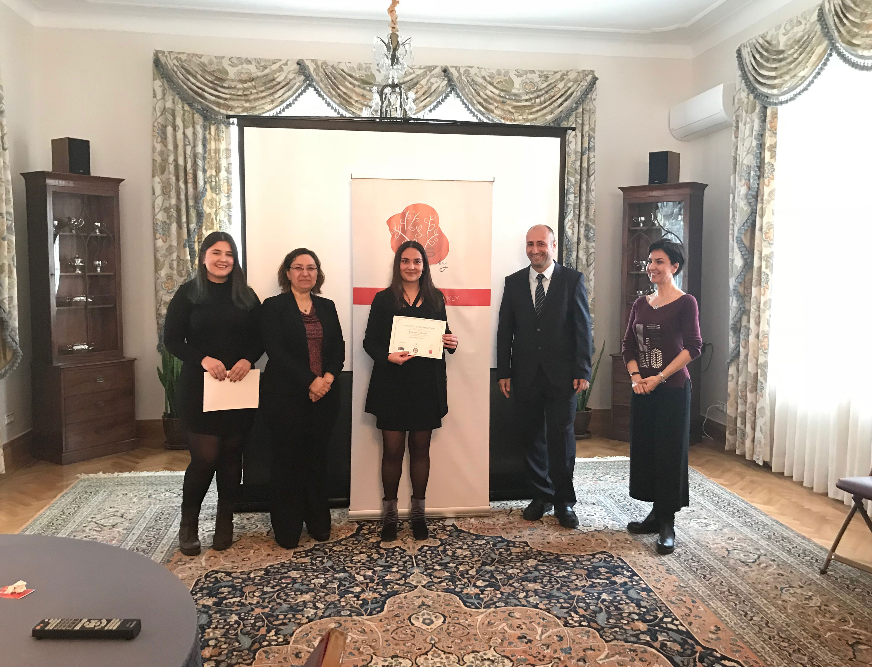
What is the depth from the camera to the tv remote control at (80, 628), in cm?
116.0
